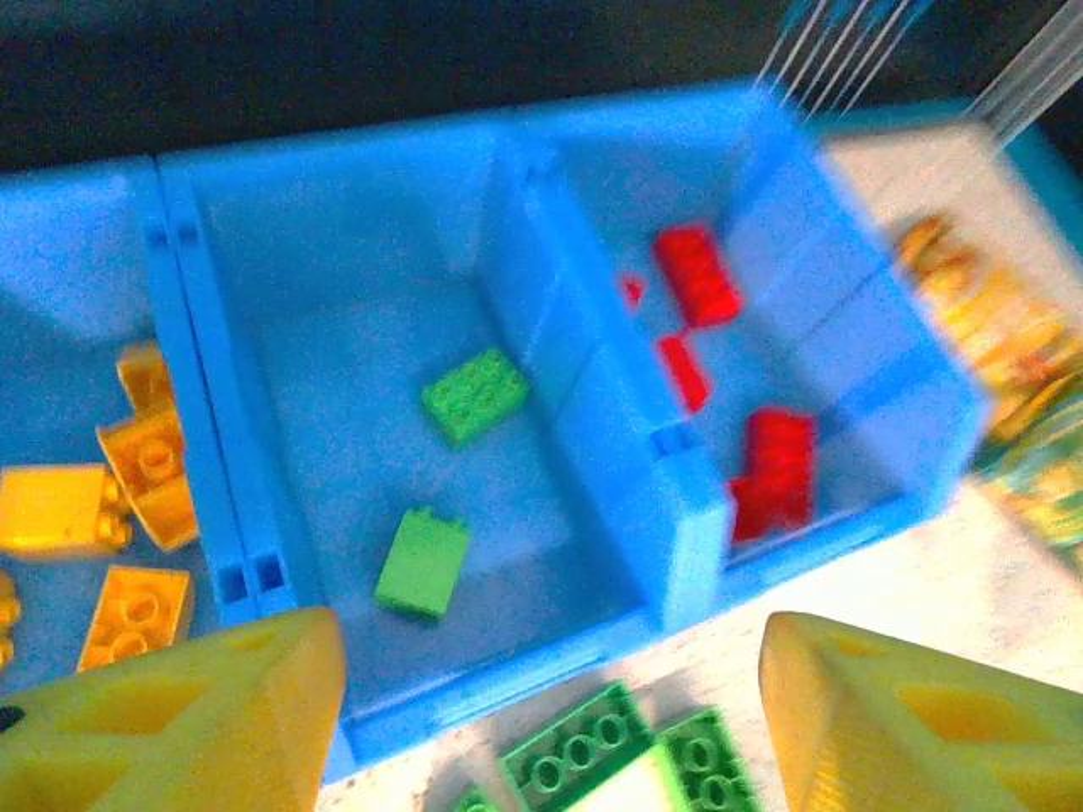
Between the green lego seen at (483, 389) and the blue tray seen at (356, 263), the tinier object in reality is the green lego.
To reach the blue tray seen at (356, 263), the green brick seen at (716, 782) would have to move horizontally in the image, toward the left.
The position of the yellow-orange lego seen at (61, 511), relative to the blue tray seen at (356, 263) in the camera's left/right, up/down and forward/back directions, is 0.102m to the left, 0.117m down and 0.069m back.
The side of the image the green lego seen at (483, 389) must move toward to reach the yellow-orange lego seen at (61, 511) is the left.
